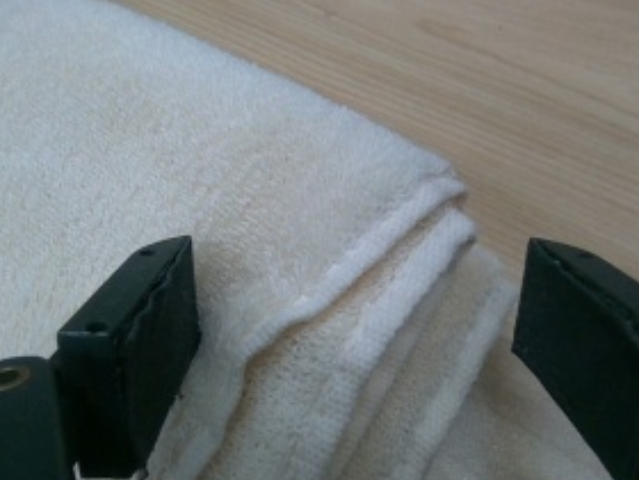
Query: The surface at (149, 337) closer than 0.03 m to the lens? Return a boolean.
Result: False
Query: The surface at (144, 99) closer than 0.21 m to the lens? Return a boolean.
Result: True
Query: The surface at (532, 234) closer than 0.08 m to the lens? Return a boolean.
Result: False
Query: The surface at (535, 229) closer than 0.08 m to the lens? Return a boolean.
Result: False
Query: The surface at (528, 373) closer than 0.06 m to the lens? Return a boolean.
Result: False
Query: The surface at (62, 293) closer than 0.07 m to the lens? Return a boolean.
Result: False
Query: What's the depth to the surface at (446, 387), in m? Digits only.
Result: 0.100
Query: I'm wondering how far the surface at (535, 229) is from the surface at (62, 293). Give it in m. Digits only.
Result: 0.119
